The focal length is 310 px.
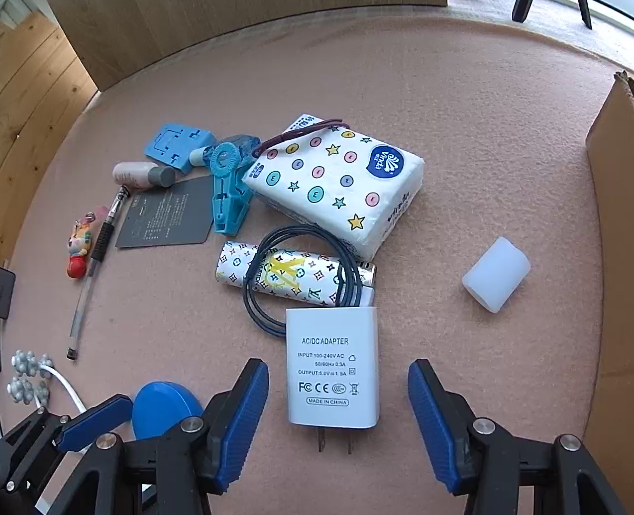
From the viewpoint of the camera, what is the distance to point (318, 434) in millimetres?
123

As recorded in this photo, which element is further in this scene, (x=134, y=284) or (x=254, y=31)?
(x=254, y=31)

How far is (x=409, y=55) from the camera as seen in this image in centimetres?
19.9

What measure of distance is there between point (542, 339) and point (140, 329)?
0.226 m

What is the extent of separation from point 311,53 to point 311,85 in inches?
2.11

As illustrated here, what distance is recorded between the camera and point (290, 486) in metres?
0.115

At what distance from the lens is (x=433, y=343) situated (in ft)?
0.407

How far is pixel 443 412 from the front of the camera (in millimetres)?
73

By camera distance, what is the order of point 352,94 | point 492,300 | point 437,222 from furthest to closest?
point 352,94, point 437,222, point 492,300

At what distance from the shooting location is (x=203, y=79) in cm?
26.4

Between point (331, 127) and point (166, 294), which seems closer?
point (331, 127)

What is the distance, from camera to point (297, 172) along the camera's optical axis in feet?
0.465

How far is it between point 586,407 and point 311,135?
193 millimetres

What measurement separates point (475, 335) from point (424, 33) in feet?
0.830

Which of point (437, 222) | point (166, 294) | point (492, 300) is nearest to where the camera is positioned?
point (492, 300)

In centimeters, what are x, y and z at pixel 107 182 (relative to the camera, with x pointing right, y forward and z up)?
(-20.6, 24.7, 7.9)

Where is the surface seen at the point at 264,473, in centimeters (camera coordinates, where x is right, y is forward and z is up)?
(-2.8, 12.1, -10.4)

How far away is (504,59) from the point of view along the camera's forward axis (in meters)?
0.177

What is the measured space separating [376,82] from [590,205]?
0.163 m

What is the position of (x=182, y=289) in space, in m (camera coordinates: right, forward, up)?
(-0.080, 0.171, -0.018)

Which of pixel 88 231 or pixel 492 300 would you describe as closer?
pixel 492 300

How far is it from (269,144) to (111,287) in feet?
0.516

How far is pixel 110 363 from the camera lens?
16.9cm
